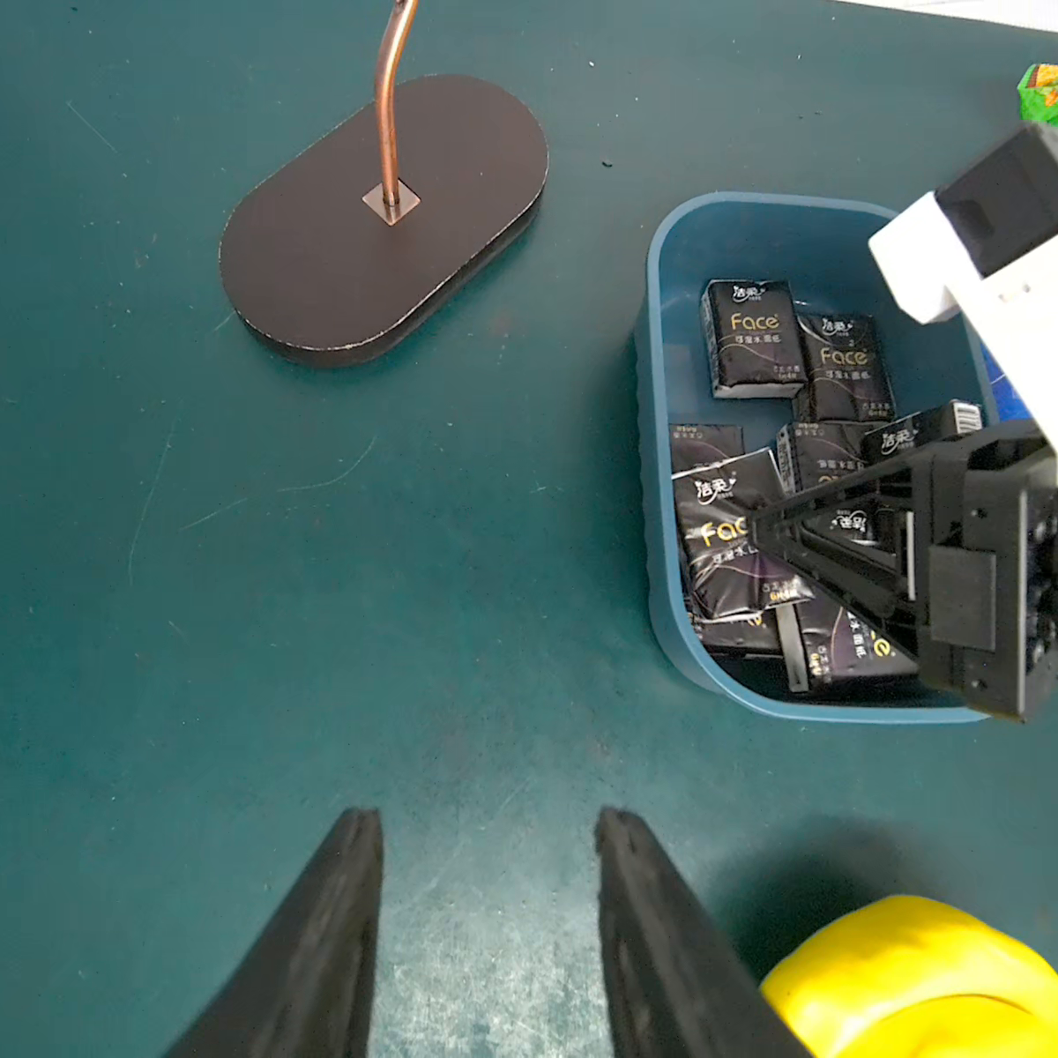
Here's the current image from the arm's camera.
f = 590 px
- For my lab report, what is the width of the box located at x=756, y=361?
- Maybe 5.0 cm.
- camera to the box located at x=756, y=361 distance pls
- The depth is 31.8 cm.
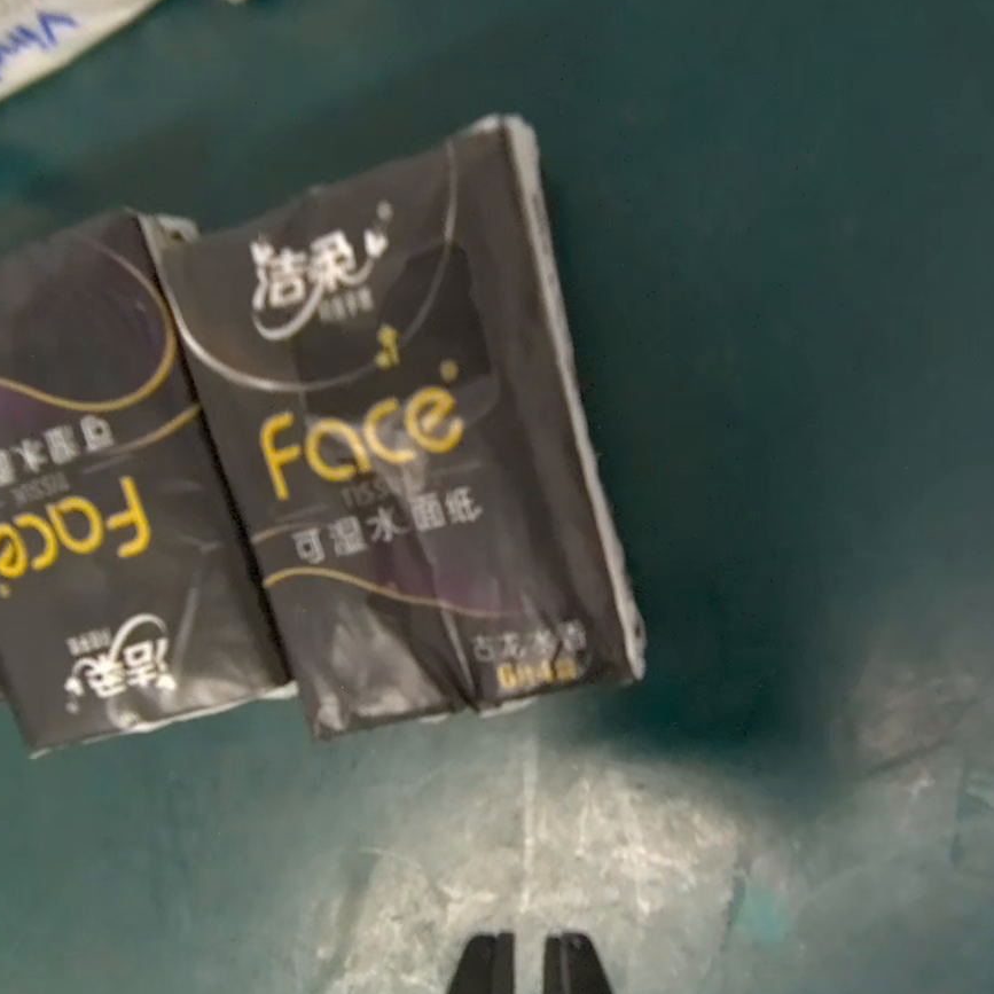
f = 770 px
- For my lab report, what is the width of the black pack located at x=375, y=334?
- Maybe 4.5 cm.
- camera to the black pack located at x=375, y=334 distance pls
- The depth is 9.1 cm.
